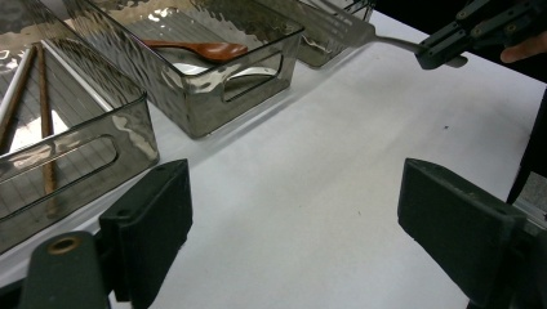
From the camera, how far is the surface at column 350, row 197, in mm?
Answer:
260 mm.
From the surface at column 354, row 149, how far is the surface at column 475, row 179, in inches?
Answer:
5.2 in.
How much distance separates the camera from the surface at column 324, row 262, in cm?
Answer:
21.8 cm.
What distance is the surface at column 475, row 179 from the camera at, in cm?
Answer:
29.4 cm.
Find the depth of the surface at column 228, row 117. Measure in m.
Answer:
0.292 m.
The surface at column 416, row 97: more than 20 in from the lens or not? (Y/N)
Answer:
N.
